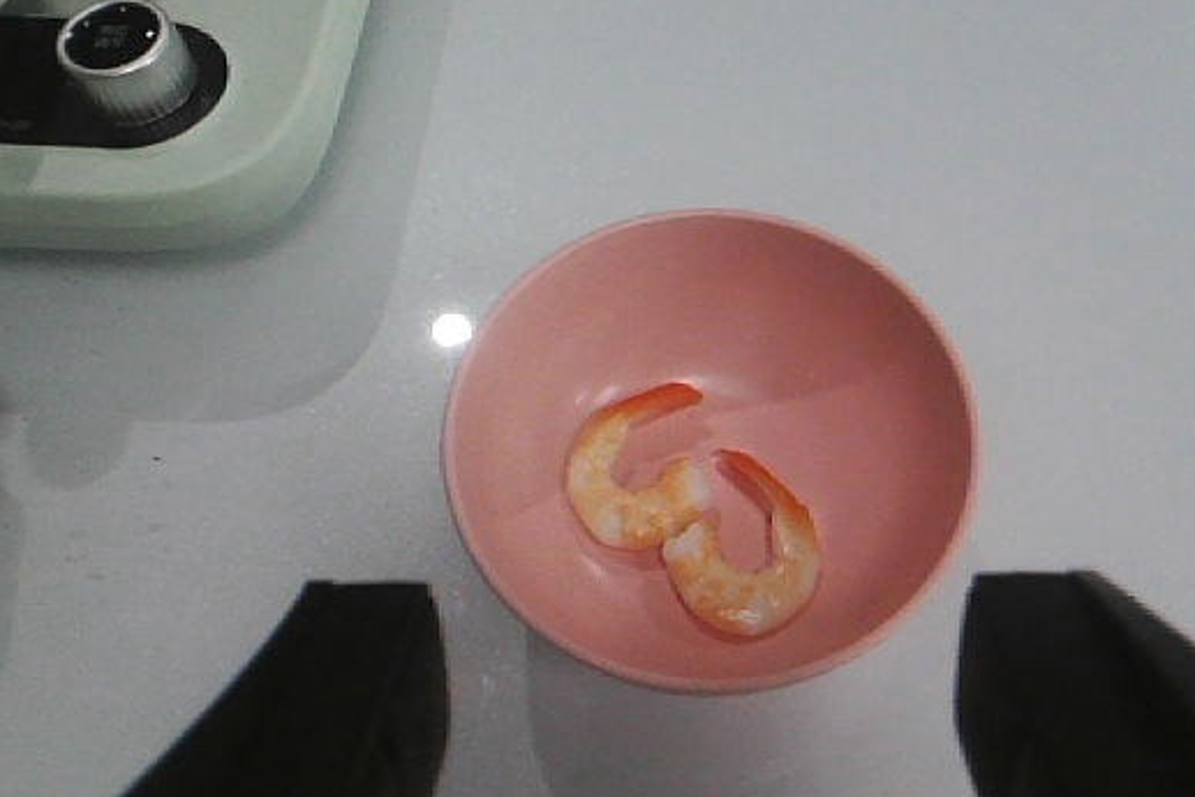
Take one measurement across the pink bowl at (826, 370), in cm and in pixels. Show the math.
Real span ≈ 13.3 cm
Edges: (444, 451), (974, 451)
Span in pixels = 974 - 444 = 530 px
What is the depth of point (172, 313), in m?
0.375
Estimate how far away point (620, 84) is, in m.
0.427
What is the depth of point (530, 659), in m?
0.319
